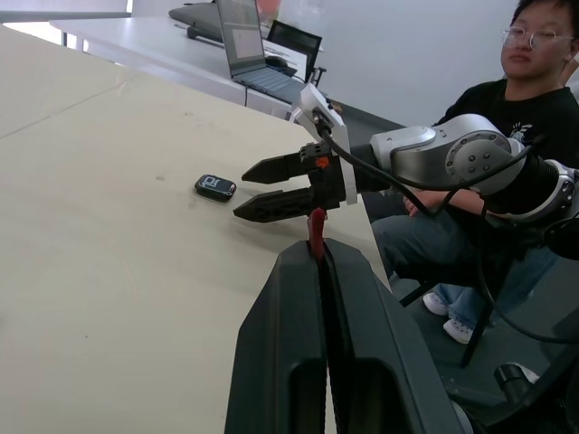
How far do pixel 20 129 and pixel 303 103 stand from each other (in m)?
0.295

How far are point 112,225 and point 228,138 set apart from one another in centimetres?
26.8

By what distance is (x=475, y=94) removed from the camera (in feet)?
3.454

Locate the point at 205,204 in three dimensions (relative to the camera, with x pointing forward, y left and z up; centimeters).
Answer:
(36.2, 8.5, 1.2)

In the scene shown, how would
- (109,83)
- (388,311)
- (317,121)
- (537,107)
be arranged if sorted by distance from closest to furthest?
1. (388,311)
2. (317,121)
3. (109,83)
4. (537,107)

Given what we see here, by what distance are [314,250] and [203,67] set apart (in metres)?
1.011

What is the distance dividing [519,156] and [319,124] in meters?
0.178

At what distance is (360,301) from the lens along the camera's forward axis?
0.069 m

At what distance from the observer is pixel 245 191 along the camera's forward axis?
0.411 metres

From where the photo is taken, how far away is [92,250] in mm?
264

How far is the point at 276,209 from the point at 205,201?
0.248ft

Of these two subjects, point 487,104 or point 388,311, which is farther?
point 487,104

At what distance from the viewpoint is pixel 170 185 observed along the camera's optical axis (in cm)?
36.9

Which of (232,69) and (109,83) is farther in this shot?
(232,69)

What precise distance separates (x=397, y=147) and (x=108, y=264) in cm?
26.5

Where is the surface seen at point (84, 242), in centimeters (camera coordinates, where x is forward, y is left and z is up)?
(26.8, 15.5, -2.0)

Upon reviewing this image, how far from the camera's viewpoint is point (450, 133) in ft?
1.053

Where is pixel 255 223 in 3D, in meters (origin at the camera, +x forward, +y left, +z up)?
(0.362, 0.034, -0.007)

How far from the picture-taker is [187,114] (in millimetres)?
553

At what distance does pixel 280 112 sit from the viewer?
927 millimetres

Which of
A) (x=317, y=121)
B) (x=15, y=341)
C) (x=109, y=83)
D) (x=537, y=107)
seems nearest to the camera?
(x=15, y=341)

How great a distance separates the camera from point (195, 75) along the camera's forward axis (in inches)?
35.66

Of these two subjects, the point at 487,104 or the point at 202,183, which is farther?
the point at 487,104
